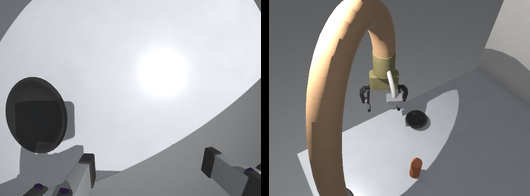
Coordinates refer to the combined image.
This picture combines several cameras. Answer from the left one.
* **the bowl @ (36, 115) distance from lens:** 142 millimetres
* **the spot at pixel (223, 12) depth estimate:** 158 millimetres
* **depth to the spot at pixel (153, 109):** 156 millimetres
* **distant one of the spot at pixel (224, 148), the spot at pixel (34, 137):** the spot at pixel (224, 148)
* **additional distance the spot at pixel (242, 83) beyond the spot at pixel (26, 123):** 26 millimetres
